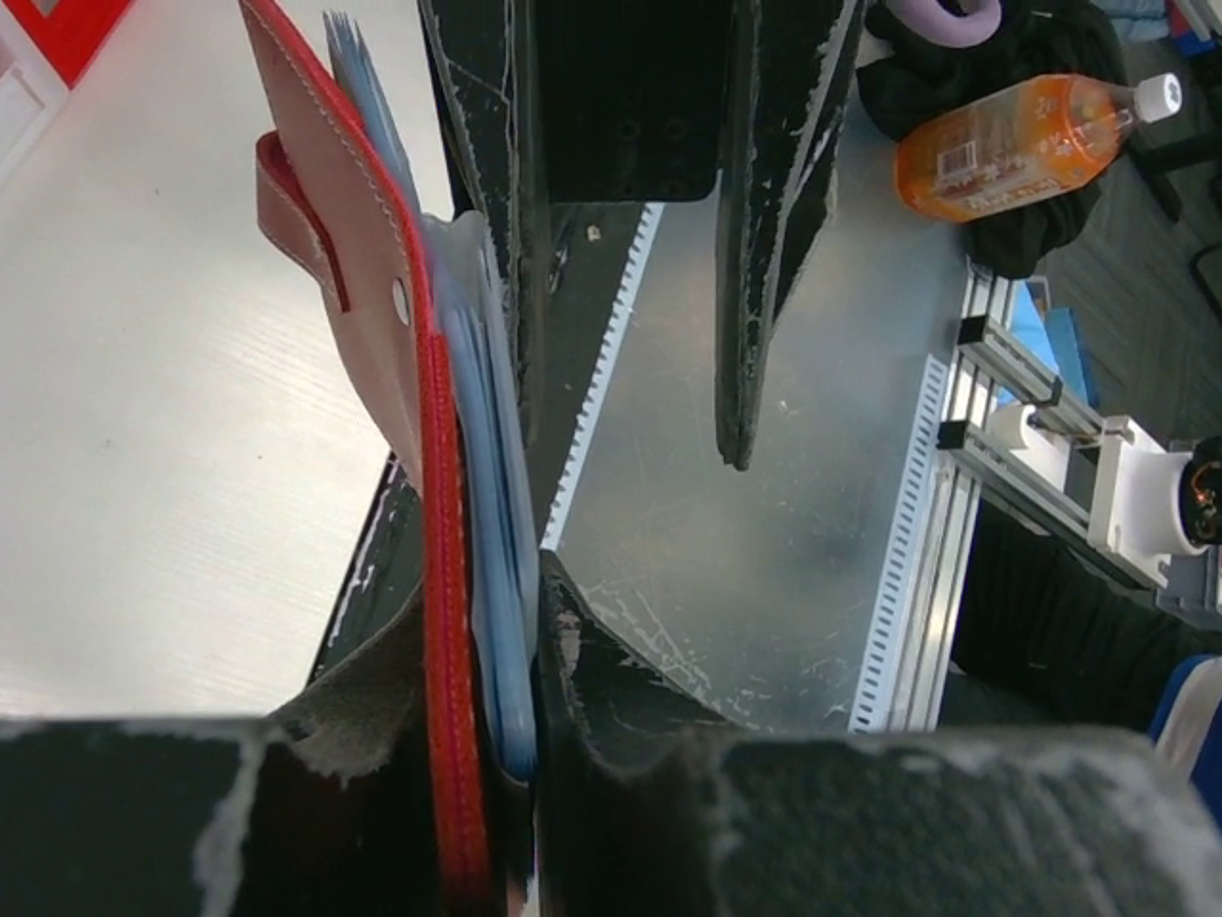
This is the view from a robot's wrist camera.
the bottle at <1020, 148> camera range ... 66 centimeters
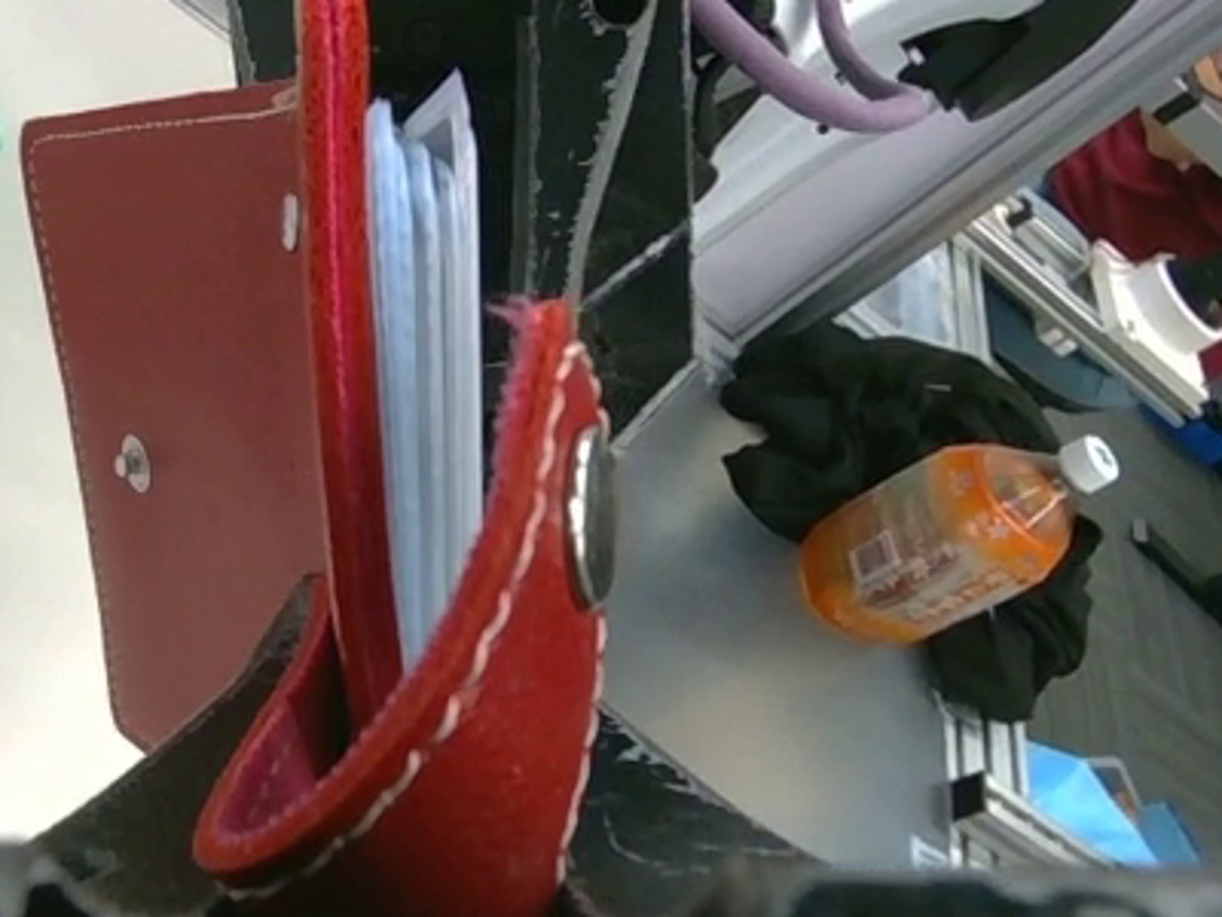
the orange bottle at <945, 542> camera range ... 81 centimeters
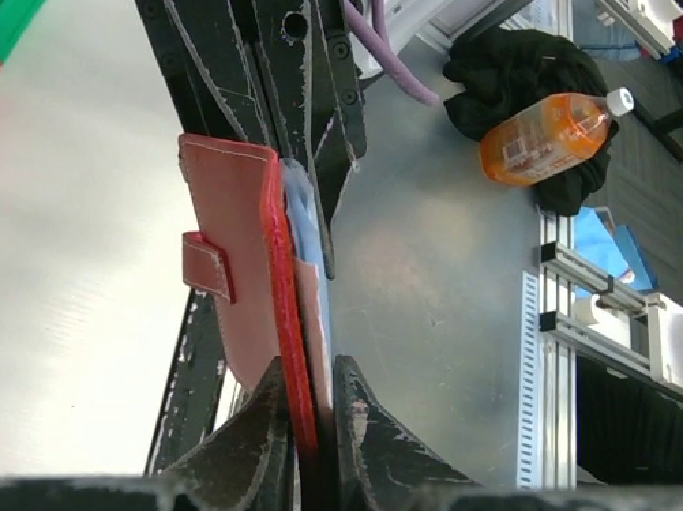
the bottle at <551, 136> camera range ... 76 centimeters
